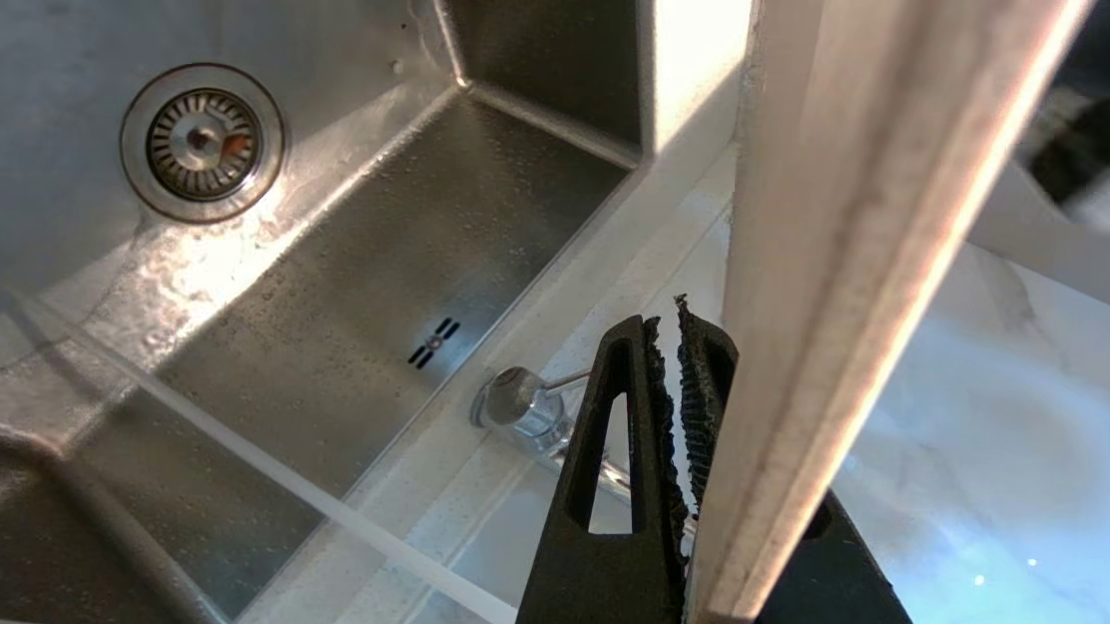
**Question:** What translation vector, in centimeters, points from the camera to the round drain? Axes: x right, y up, z forward.
**Answer:** (-29.2, 15.7, 46.3)

